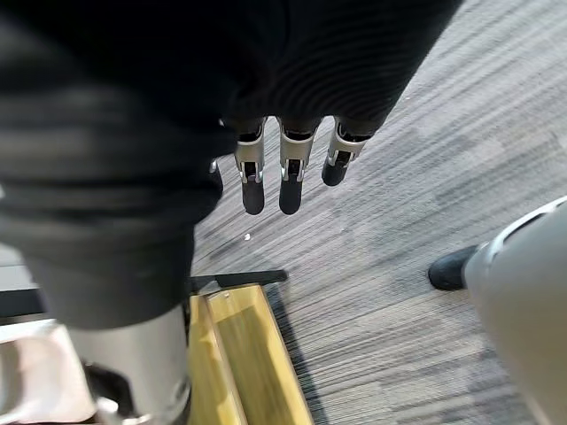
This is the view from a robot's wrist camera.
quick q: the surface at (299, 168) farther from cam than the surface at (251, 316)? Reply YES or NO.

NO.

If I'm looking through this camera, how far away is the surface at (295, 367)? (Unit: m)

0.622 meters.

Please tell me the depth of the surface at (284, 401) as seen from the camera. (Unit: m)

0.521 meters.

